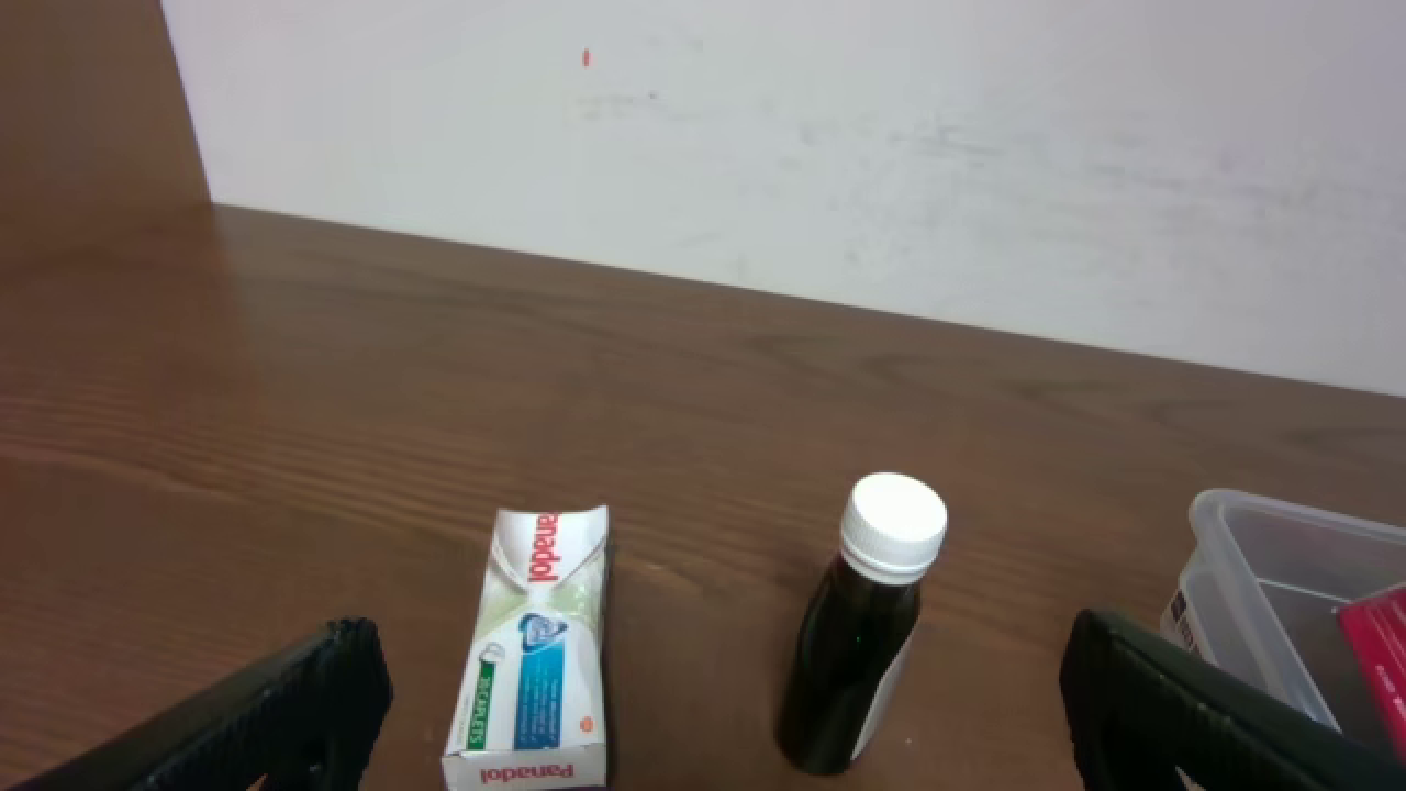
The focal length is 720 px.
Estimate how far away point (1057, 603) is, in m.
0.35
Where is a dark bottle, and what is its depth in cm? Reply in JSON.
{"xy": [862, 616], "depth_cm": 22.0}
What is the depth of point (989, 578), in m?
0.36
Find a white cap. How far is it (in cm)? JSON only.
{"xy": [895, 513], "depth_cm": 21.3}
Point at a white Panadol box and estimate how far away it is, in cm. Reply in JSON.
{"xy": [530, 715], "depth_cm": 23.2}
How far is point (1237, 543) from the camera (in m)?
0.26
